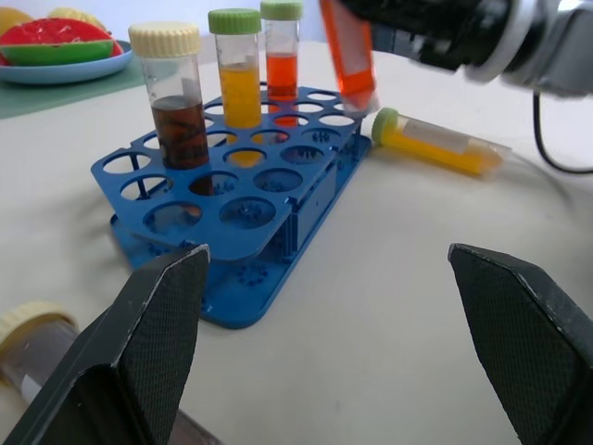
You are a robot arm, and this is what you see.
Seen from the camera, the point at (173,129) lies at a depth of 20 cm.
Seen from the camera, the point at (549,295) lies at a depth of 7 cm.
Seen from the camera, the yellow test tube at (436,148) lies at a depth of 31 cm.
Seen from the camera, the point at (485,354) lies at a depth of 8 cm.
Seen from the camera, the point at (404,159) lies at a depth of 33 cm.
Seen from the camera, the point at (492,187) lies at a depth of 29 cm.
